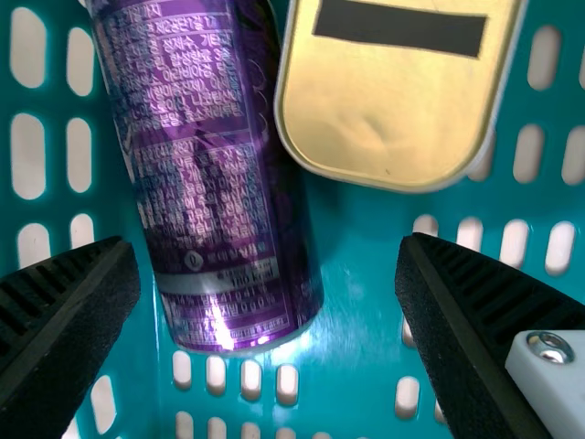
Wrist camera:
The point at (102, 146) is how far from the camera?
Approx. 5.1 inches
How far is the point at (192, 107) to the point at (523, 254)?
Approx. 5.5 inches
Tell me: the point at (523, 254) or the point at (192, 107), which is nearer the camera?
The point at (192, 107)
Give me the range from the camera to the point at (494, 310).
Approx. 3.1 inches
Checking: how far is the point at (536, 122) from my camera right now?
Approx. 5.3 inches
